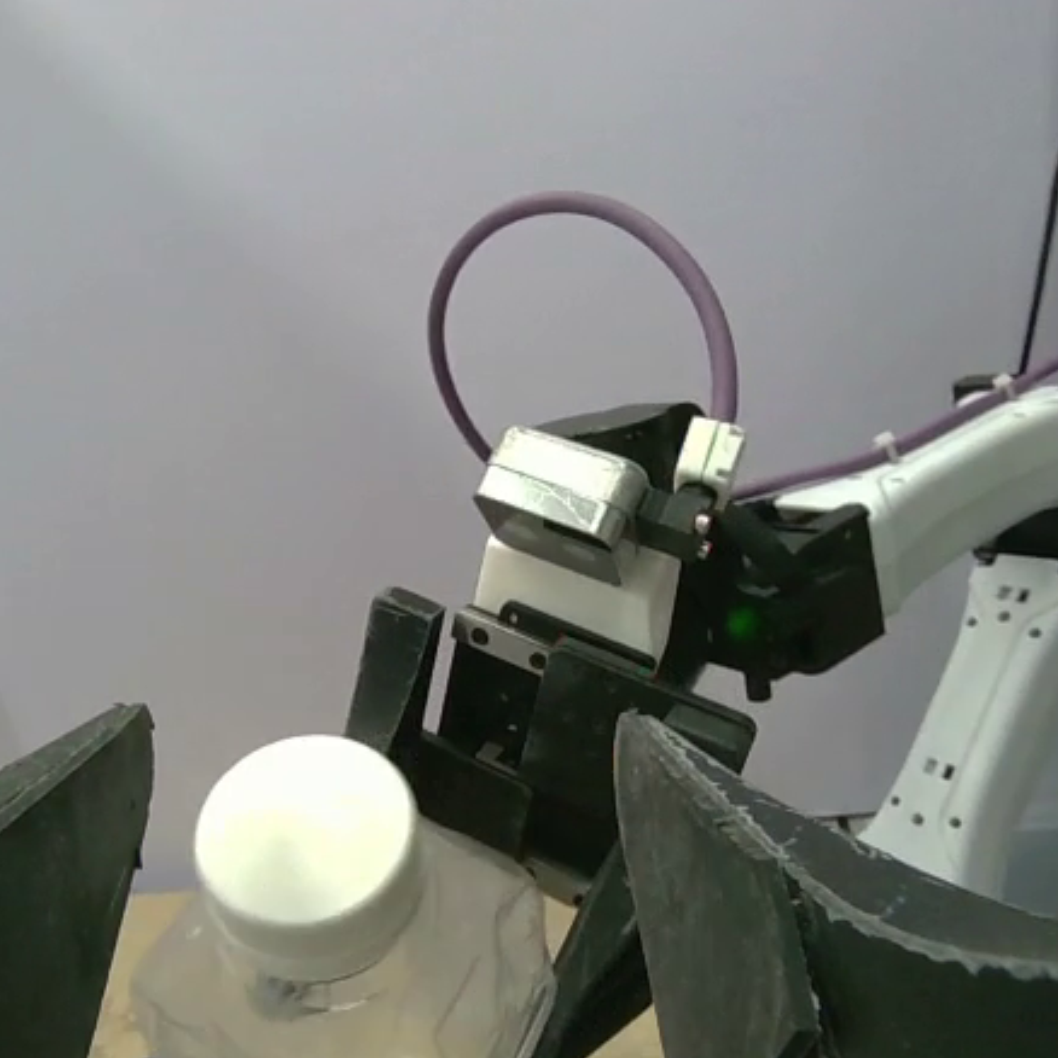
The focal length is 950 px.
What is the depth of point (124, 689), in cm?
92.7
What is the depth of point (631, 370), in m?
0.718
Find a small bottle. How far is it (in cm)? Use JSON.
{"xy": [346, 1001], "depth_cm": 17.6}
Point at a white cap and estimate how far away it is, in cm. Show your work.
Pixel: (307, 824)
Edge pixels: (309, 737), (309, 979)
Apparent size = 979 - 737 = 242 px
Actual size ≈ 4.2 cm
Depth = focal length * actual size / apparent size = 950 * 4.2 / 242 = 16.5 cm
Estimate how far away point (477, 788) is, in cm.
30.2
